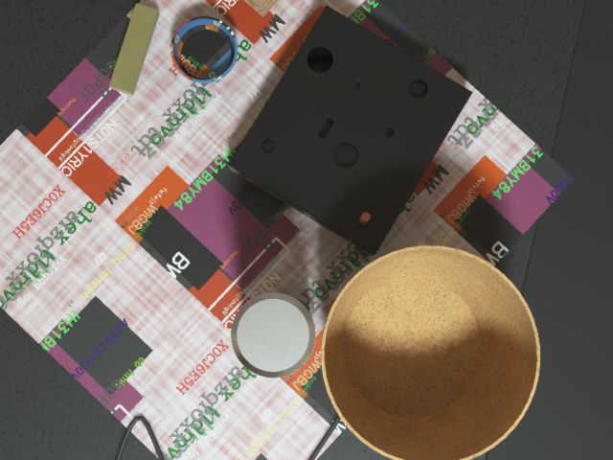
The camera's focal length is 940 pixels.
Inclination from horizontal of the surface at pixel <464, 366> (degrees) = 0
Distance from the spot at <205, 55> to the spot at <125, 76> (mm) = 63
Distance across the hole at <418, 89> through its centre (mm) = 15
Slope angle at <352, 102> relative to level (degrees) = 0
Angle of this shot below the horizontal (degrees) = 86
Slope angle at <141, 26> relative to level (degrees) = 0
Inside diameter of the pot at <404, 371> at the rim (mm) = 137
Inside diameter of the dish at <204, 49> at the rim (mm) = 47
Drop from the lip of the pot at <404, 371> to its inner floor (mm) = 103
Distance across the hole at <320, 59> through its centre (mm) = 20
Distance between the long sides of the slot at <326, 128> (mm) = 6
